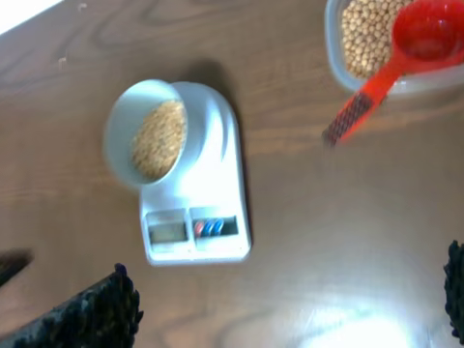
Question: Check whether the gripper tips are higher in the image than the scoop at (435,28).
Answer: No.

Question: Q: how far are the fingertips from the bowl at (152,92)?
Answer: About 32.7 cm from the bowl at (152,92).

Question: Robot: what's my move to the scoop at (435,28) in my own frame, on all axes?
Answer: Looks like 13.1 cm to the right, 7.3 cm up and 21.9 cm forward.

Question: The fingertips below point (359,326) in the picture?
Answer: No.

